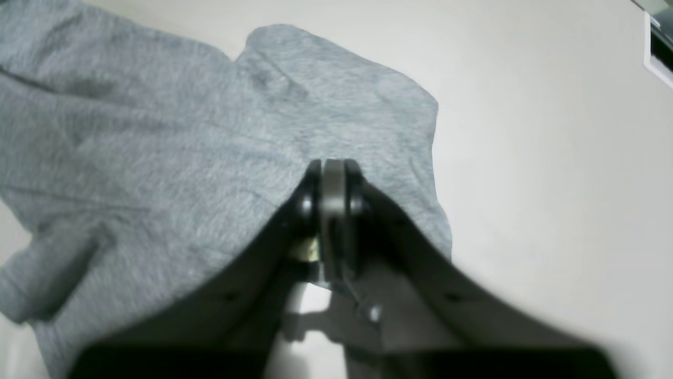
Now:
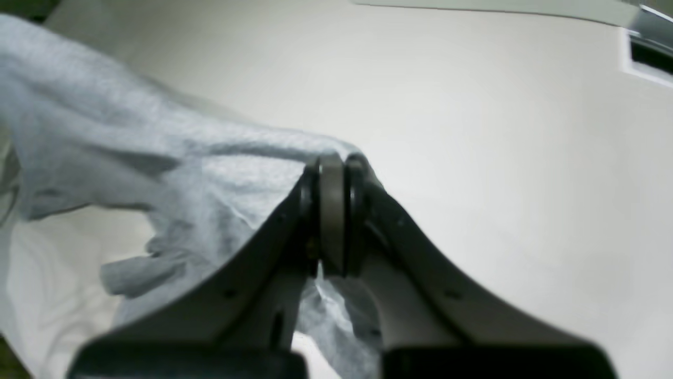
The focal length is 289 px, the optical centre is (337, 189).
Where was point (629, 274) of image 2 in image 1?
[630, 299]
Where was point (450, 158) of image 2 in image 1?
[452, 137]
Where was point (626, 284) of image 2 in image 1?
[627, 311]
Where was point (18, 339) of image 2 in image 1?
out of view
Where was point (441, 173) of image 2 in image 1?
[438, 159]
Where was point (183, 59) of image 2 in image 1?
out of view
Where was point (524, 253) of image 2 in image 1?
[530, 275]
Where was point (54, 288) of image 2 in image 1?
out of view
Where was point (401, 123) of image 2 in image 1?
[386, 72]
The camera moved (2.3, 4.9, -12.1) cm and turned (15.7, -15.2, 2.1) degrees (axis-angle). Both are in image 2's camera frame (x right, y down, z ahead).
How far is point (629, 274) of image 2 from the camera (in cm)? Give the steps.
In image 1: (630, 299)
Lens distortion: small
With the camera's turn undone = (630, 299) rotated by (-15.7, 15.2, -2.1) degrees = (970, 472)
Shift in x = 970 - 629 = 341 px
Pixels from centre = 970 - 337 = 633 px
Depth = (focal length * move right - pixels from centre * move ahead) / shift = (289 * 2.3 - 633 * (-12.1)) / 341 = (664.7 - (-7659.3)) / 341 = 8324 / 341 = 24.4 cm
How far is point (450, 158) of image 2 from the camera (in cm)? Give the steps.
In image 1: (452, 137)
Lens distortion: small
With the camera's turn undone = (452, 137) rotated by (-15.7, 15.2, -2.1) degrees = (551, 209)
Shift in x = 551 - 450 = 101 px
Pixels from centre = 551 - 337 = 214 px
Depth = (focal length * move right - pixels from centre * move ahead) / shift = (289 * 2.3 - 214 * (-12.1)) / 101 = (664.7 - (-2589.4)) / 101 = 3254.1 / 101 = 32.2 cm
